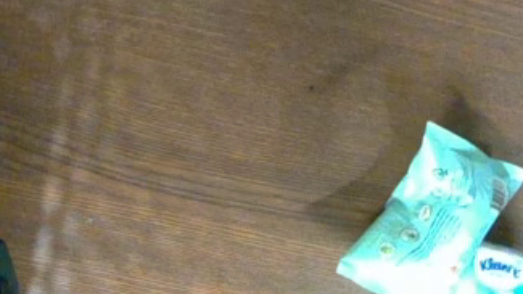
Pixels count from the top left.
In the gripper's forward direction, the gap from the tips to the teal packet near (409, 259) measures 18cm.
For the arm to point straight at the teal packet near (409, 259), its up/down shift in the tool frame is 18cm down.
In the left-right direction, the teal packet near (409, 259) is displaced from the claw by 9cm right.
